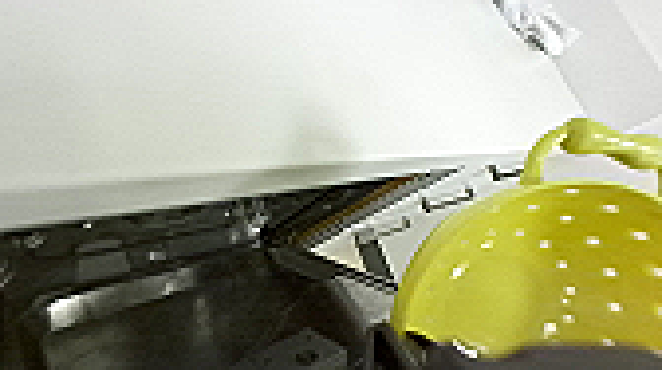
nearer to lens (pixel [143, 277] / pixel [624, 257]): pixel [624, 257]
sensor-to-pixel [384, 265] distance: 1.35 m
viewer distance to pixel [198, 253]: 0.85 m
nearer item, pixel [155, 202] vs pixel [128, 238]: pixel [155, 202]
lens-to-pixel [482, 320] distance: 0.19 m
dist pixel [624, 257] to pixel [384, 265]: 1.21 m
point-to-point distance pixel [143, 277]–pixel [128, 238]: 0.10 m
